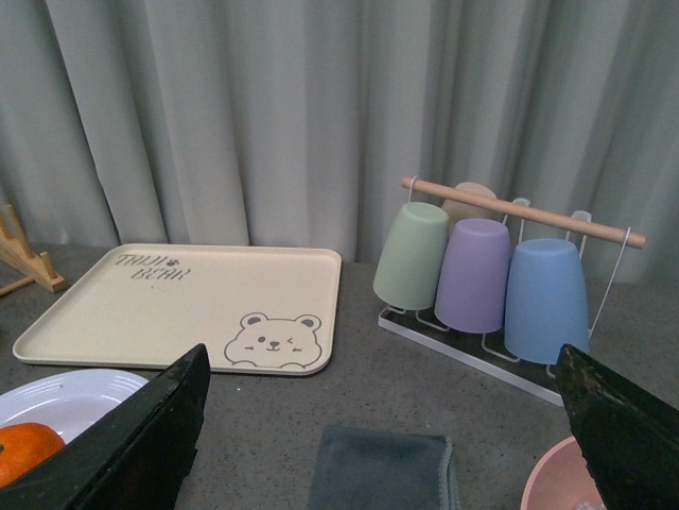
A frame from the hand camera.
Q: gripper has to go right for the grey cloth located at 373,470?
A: Yes
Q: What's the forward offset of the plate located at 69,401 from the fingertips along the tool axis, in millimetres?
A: Estimated 213 millimetres.
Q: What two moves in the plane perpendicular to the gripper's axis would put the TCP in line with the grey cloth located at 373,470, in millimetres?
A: It's 21 millimetres to the right and 270 millimetres down.
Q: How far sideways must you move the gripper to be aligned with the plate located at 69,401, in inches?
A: 10.9 inches to the left, approximately.
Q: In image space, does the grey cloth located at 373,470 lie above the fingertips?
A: No.
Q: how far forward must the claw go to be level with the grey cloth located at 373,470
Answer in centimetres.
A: 14.9 centimetres from the fingertips.
